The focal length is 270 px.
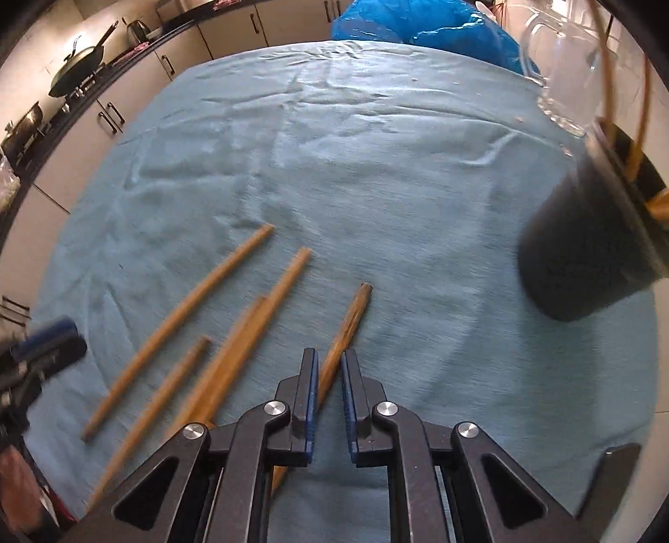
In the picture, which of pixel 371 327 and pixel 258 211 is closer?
pixel 371 327

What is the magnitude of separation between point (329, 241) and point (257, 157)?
9.9cm

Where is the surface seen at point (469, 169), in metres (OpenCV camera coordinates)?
(0.100, -0.077, 0.167)

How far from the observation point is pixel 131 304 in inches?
5.94

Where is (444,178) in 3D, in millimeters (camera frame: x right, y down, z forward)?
(77, -66, 165)

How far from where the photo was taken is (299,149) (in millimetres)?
188

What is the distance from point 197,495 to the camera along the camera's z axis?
0.143 feet

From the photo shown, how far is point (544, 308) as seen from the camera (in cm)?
12.0

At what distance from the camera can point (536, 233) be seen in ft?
0.38

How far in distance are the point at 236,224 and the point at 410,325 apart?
124mm

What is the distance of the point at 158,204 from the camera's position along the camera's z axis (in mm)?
186

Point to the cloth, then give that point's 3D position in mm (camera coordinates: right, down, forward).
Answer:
(375, 185), at (27, -57, 167)

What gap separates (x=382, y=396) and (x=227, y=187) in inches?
6.84

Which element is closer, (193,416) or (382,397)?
(382,397)

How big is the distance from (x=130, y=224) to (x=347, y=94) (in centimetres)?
23.7

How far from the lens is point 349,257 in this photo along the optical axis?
14.8cm

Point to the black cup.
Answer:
(590, 249)

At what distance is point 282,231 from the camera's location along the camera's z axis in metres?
0.16

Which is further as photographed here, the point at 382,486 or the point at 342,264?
the point at 342,264
